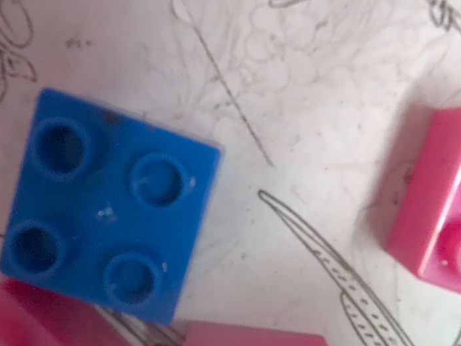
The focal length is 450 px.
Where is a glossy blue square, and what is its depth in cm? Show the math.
Position in the image: (115, 178)
Edges: (19, 180), (197, 234)
Apparent size = √((197 − 19)² + (234 − 180)²) = 186 px
Physical size ≈ 3.1 cm
Depth = focal length × physical size / apparent size = 450 × 3.1 / 186 = 7.5 cm
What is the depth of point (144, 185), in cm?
7.6
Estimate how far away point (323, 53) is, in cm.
9.4
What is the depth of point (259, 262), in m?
0.100
